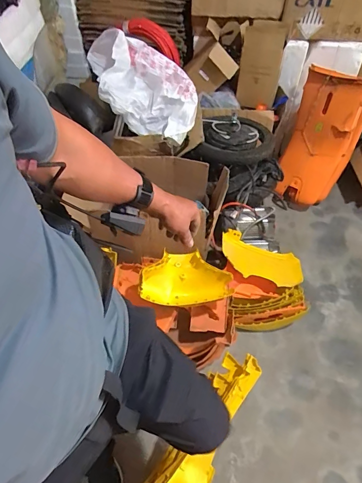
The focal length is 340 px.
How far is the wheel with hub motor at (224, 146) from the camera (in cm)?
153.6
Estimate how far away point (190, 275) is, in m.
1.09
